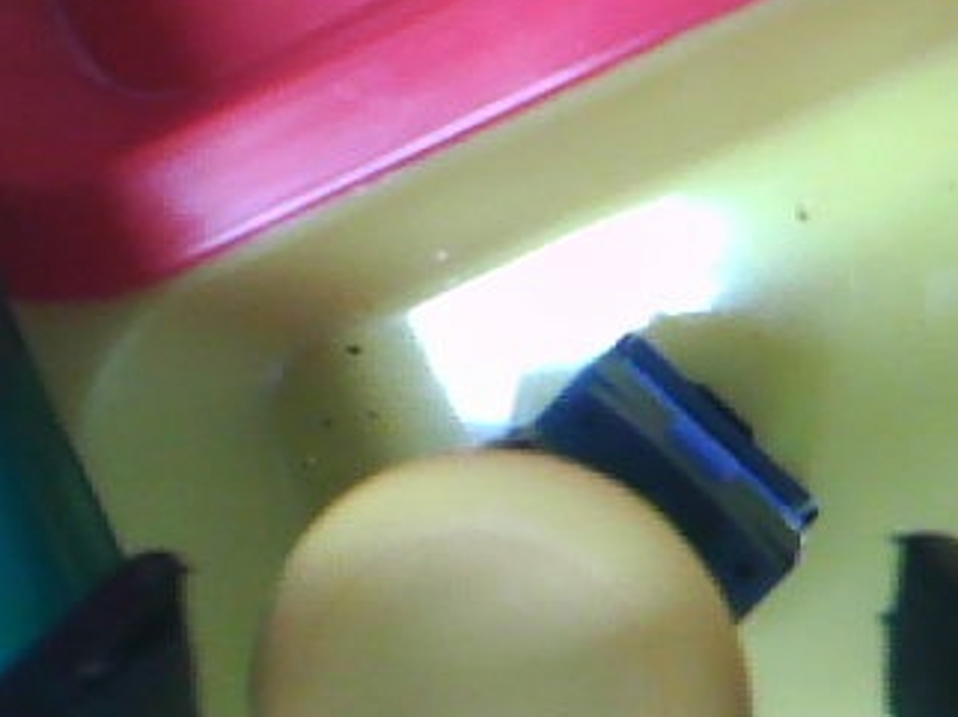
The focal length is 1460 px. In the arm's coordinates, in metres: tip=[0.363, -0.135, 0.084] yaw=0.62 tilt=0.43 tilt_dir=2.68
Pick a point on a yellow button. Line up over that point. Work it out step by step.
Yellow button: at (501, 679)
Spot straight below the gripper: (571, 658)
Gap right in the image ≈ -0.004 m
Gap up in the image ≈ 0.002 m
Image right, in the arm's axes = (cos(yaw), sin(yaw)) = (cos(0.62), sin(0.62)) = (0.814, 0.581)
Image up, in the arm's axes = (-sin(yaw), cos(yaw)) = (-0.581, 0.814)
Move = gap right · image right + gap up · image up = -0.004 · (0.814, 0.581) + 0.002 · (-0.581, 0.814) = (-0.004, -0.001) m
New position = tip + move = (0.363, -0.135) + (-0.004, -0.001) = (0.359, -0.136) m
Length of the move = √((-0.004)² + (-0.001)²) = 0.004 m
Already lined up (within 0.02 m)? 0.004 < 0.02, so yes
